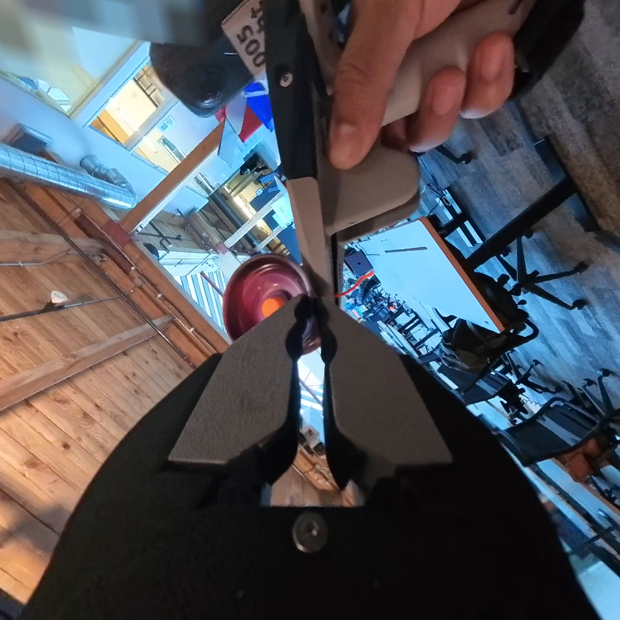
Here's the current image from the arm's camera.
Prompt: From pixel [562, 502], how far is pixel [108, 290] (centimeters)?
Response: Straight line: 653.8 centimeters.

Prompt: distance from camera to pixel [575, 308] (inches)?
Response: 84.3 inches.

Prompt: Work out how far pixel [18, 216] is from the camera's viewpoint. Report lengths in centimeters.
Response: Pixel [18, 216] sits about 346.3 centimeters away.

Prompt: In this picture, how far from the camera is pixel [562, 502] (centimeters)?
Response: It's 368.2 centimeters away.

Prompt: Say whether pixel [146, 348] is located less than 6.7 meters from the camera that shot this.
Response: Yes

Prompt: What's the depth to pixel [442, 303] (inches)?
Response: That's 84.2 inches.

